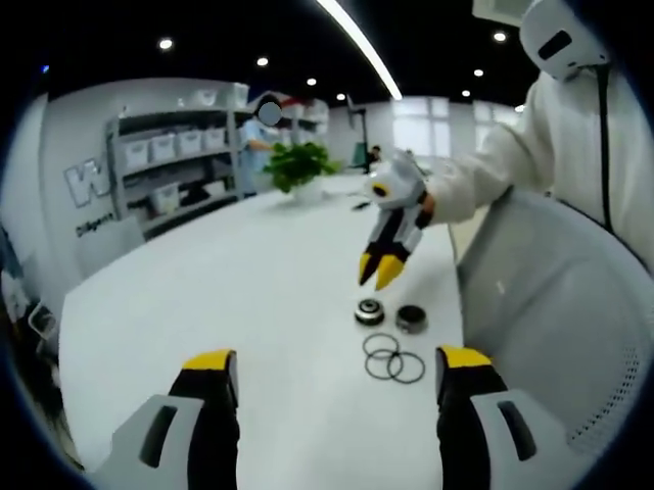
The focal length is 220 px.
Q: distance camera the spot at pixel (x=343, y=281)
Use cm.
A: 38.6 cm
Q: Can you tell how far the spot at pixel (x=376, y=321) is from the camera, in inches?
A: 10.7 in
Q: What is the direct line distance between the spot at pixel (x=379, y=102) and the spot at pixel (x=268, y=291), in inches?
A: 215.7 in
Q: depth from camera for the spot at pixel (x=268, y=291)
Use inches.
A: 14.7 in
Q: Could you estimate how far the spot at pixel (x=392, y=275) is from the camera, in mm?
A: 280 mm
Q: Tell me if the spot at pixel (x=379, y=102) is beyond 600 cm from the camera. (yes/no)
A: No
